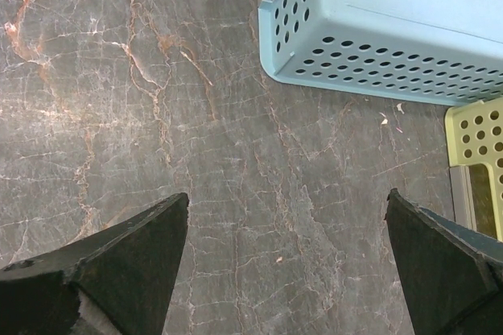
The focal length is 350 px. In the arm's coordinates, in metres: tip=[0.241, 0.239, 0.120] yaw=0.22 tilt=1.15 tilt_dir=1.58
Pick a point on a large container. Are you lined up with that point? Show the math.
Large container: at (421, 34)
Where the gripper would land if it went straight down: (223, 215)
Offset right in the picture: about 0.114 m
Offset up in the picture: about 0.123 m
Picture right, in the arm's axes = (cos(yaw), sin(yaw)) = (cos(0.22), sin(0.22)) = (0.976, 0.218)
Picture up, in the arm's axes = (-sin(yaw), cos(yaw)) = (-0.218, 0.976)
Move = offset right * picture right + offset up * picture up = 0.114 * (0.976, 0.218) + 0.123 * (-0.218, 0.976) = (0.084, 0.145) m
New position = tip + move = (0.241, 0.239) + (0.084, 0.145) = (0.325, 0.384) m
Distance to move = sqrt(0.084^2 + 0.145^2) = 0.168 m
Lined up (within 0.02 m)? 0.168 >= 0.02, so no
